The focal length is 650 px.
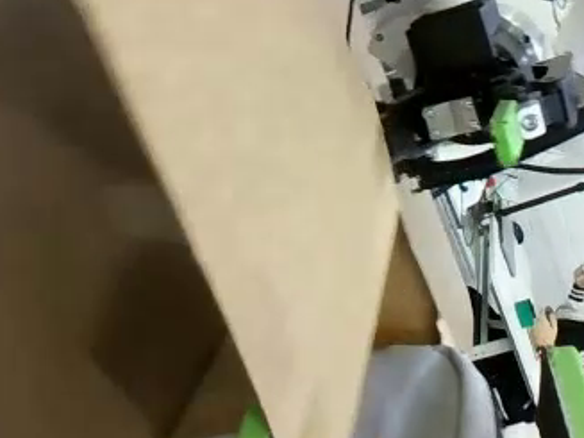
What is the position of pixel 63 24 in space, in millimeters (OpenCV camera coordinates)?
(-103, -84, 267)

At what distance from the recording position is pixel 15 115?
231mm

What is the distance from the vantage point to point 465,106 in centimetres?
35.9

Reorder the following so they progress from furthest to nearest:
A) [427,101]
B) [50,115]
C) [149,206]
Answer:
[427,101] > [149,206] > [50,115]

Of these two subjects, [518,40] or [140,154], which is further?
[518,40]

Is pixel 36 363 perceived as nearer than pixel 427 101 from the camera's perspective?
Yes

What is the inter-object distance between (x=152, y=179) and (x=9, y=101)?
0.088m

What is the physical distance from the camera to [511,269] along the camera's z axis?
218.7 cm

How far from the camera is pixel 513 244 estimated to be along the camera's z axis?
2.357 m

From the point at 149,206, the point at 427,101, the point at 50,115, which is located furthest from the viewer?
the point at 427,101

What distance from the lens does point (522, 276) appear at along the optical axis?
2.356 metres

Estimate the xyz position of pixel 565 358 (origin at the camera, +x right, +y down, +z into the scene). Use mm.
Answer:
(60, 32, 134)

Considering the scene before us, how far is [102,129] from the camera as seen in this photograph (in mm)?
277

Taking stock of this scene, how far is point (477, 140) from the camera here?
374 mm

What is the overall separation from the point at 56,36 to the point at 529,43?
315 millimetres

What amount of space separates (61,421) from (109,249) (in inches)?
3.04

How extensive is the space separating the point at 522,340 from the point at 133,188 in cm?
183.8

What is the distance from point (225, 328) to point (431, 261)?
1.556 ft

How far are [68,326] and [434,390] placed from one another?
196mm

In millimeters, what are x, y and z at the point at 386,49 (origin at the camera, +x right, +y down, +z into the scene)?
(63, -116, 428)

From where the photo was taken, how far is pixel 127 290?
26.7cm

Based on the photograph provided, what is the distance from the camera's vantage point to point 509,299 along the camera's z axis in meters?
1.941

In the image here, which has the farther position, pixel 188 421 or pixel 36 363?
pixel 188 421
